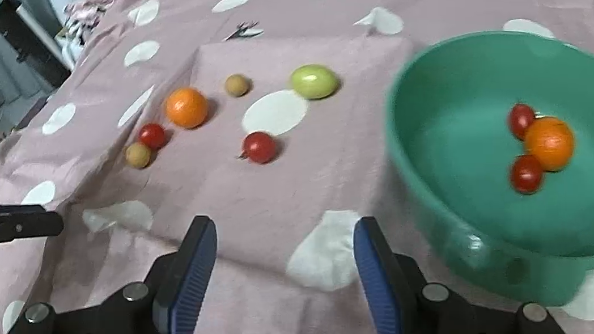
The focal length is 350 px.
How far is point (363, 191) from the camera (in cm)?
22.6
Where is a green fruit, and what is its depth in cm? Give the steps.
Position in the image: (313, 80)
Edge pixels: (290, 81), (339, 81)
Apparent size = 339 - 290 = 49 px
Actual size ~ 4.9 cm
Distance = focal length * actual size / apparent size = 350 * 4.9 / 49 = 35.0 cm
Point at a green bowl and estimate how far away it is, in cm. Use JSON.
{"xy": [470, 182], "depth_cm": 23.4}
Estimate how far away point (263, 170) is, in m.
0.306
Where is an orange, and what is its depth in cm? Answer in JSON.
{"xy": [548, 139], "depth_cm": 20.3}
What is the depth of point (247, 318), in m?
0.184
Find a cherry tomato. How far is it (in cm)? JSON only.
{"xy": [527, 172], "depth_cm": 20.1}
